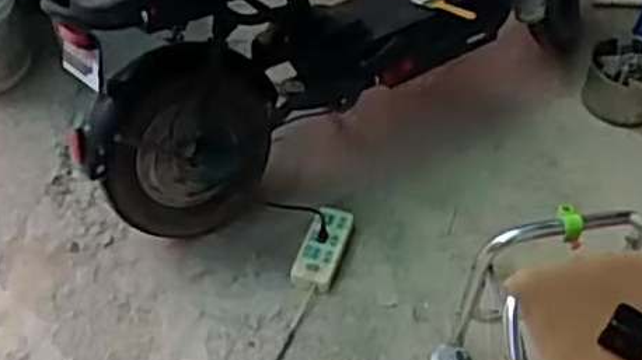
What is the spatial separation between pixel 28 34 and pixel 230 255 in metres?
0.67

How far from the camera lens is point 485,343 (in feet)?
5.20

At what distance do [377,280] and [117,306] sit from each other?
50.2cm

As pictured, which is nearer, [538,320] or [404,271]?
[538,320]

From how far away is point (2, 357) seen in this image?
5.024 feet

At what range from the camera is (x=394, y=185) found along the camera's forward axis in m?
1.81

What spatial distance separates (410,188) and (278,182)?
28.0 cm

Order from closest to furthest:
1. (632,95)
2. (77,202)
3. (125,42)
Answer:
(125,42), (77,202), (632,95)

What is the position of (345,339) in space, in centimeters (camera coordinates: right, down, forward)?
(4.5, 29.4, 158.9)

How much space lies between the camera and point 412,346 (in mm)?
1581

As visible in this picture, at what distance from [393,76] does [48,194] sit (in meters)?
0.75

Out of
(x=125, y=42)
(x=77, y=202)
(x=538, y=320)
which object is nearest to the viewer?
(x=538, y=320)

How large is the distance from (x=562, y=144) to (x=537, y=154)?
0.07m

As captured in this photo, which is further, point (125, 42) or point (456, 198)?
point (456, 198)

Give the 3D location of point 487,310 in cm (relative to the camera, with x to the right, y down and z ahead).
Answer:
(27.6, 21.7, 143.7)

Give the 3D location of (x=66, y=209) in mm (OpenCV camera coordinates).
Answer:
(-526, 61, 1777)

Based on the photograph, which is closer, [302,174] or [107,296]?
[107,296]

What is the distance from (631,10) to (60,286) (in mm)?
1534

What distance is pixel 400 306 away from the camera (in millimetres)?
1662

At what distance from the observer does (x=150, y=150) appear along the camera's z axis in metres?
1.55

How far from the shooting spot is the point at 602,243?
4.399 feet

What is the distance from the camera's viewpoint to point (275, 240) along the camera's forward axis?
1.72 m

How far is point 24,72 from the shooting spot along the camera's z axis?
1.90 meters
